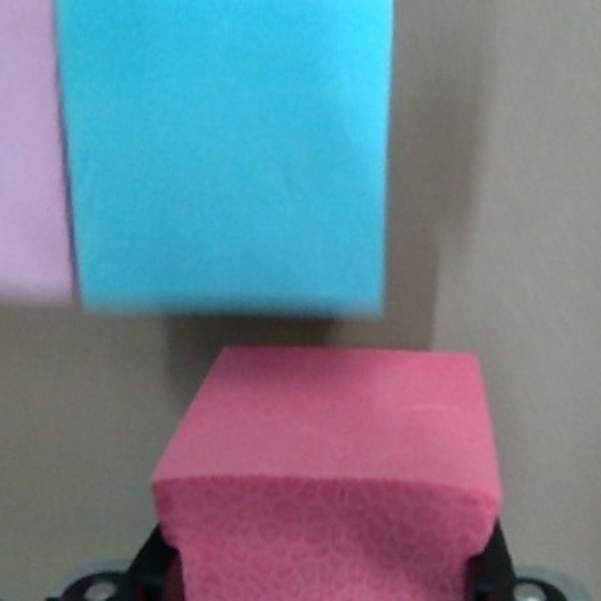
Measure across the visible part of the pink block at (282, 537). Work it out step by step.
Actual size ≈ 5.7 cm
Edge pixels: (165, 537), (489, 537)
Size in pixels = 489 - 165 = 324 px
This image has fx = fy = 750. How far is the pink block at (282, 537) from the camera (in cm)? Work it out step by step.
Depth = focal length · actual size / size in pixels = 750 · 5.7 / 324 = 13.2 cm
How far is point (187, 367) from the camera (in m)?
0.211
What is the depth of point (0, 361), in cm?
20.9
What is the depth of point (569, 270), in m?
0.206
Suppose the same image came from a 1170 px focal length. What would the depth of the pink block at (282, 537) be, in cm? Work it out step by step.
Depth = focal length · actual size / size in pixels = 1170 · 5.7 / 324 = 20.6 cm
